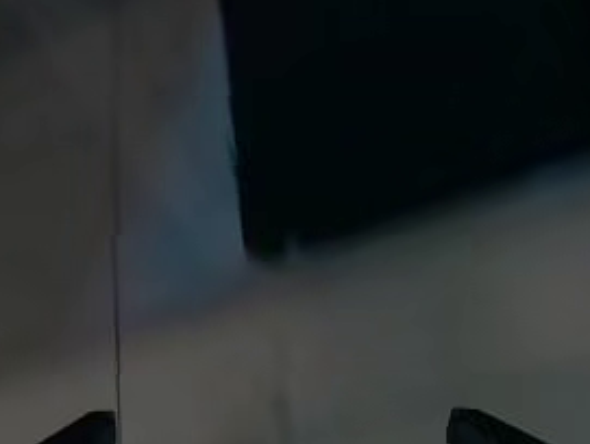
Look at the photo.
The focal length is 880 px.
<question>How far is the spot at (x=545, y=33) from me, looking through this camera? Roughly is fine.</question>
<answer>It's 989 millimetres away.</answer>
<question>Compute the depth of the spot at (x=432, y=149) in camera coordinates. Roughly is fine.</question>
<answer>Roughly 960 millimetres.</answer>
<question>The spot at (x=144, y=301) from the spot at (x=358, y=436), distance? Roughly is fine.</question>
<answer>The distance is about 315 millimetres.</answer>
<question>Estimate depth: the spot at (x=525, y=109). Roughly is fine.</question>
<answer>The spot at (x=525, y=109) sits about 948 millimetres away.</answer>
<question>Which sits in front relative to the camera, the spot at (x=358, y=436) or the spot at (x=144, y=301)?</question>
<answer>The spot at (x=358, y=436), I think.</answer>
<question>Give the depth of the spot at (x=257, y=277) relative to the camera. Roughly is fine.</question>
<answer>I'd say 947 millimetres.</answer>
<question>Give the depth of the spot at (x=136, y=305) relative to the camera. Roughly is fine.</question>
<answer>990 millimetres or so.</answer>
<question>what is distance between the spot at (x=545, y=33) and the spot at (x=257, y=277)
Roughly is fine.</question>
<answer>About 396 millimetres apart.</answer>
